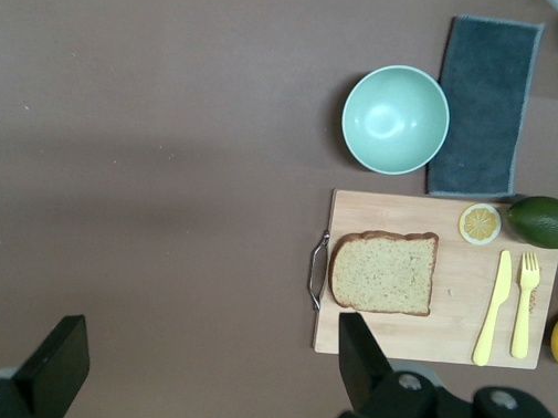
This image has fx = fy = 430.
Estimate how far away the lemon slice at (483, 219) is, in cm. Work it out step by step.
Actual span ≈ 5.7 cm
Endpoints: (465, 238), (494, 209)
Apparent span = √((494 − 465)² + (238 − 209)²) = 41 px
Depth = focal length × actual span ÷ apparent span = 430 × 5.7 ÷ 41 = 59.8 cm
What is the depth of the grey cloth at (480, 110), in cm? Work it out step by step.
Actual span ≈ 23.8 cm
Endpoints: (465, 196), (497, 20)
Apparent span = √((497 − 465)² + (196 − 20)²) = 179 px
Depth = focal length × actual span ÷ apparent span = 430 × 23.8 ÷ 179 = 57.2 cm
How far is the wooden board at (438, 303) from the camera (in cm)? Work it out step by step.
Actual span ≈ 23.9 cm
Endpoints: (434, 361), (447, 199)
Apparent span = √((447 − 434)² + (361 − 199)²) = 163 px
Depth = focal length × actual span ÷ apparent span = 430 × 23.9 ÷ 163 = 63.0 cm
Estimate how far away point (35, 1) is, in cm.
54.5
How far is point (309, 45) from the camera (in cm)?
56.0
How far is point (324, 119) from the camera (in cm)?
57.4
